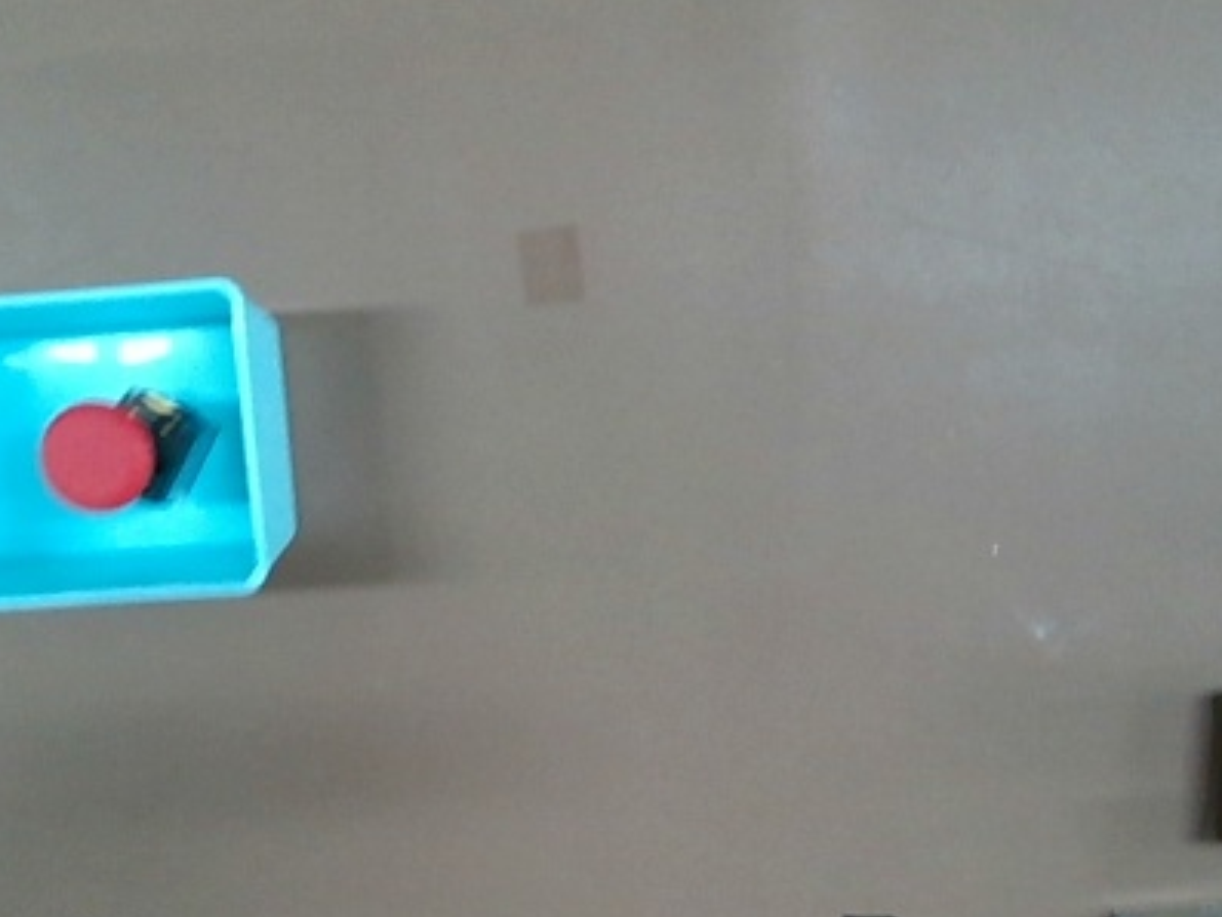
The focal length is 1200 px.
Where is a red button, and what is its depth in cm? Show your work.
Location: (100, 453)
Edge pixels: (41, 456), (155, 456)
Apparent size = 155 − 41 = 114 px
Real size ≈ 3.8 cm
Depth = focal length × real size ÷ apparent size = 1200 × 3.8 ÷ 114 = 40.0 cm
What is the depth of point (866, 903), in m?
0.49
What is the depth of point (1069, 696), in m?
0.48
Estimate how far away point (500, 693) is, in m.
0.48
